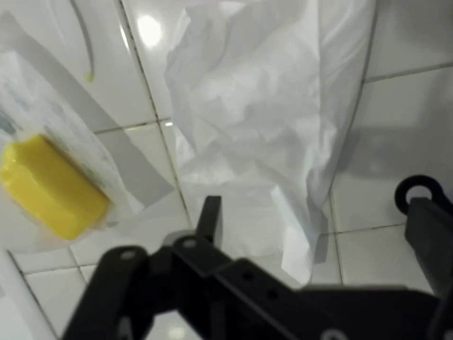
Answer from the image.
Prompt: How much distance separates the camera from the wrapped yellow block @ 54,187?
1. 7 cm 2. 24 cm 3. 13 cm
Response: 2

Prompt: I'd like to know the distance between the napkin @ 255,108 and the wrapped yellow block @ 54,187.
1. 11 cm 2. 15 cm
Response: 2

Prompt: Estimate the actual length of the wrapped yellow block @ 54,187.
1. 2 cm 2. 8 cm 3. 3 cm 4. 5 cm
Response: 2

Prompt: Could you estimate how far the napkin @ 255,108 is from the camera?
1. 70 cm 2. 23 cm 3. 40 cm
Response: 2

